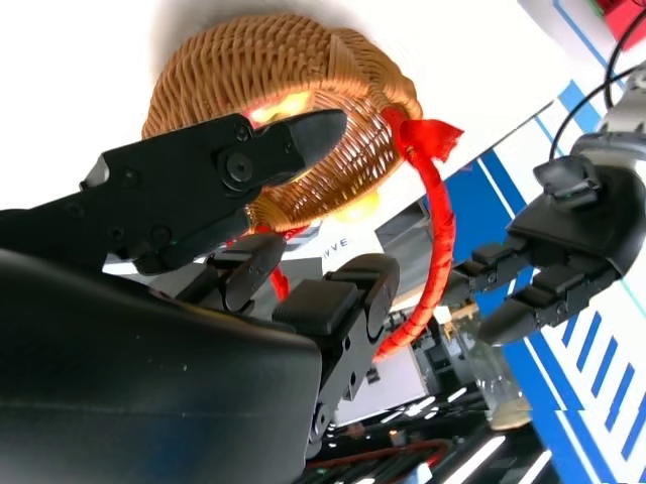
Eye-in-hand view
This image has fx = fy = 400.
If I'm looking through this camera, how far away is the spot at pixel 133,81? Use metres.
Approximately 0.269 metres.
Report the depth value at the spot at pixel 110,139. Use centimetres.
Depth: 31.1 centimetres.
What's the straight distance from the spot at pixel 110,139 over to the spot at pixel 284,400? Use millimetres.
About 303 millimetres apart.
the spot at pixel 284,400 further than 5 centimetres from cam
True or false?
true
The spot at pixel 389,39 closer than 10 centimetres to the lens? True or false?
false
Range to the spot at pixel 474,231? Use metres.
I'd estimate 1.065 metres.
